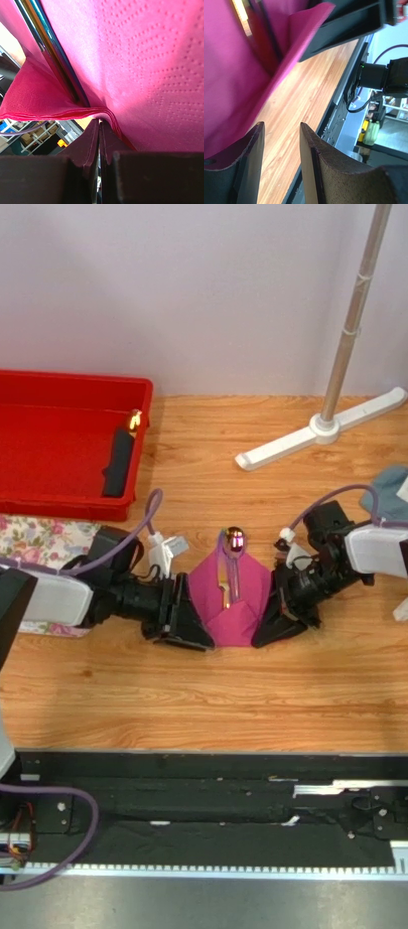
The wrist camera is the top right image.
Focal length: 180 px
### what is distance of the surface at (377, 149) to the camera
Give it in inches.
164.6 inches

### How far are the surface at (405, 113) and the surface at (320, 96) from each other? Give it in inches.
186.2 inches

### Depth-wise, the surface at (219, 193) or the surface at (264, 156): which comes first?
The surface at (219, 193)

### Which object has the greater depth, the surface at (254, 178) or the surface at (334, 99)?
The surface at (334, 99)

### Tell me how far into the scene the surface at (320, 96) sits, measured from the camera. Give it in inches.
11.7 inches

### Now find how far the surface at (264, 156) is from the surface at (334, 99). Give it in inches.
9.2 inches

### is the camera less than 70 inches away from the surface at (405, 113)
No

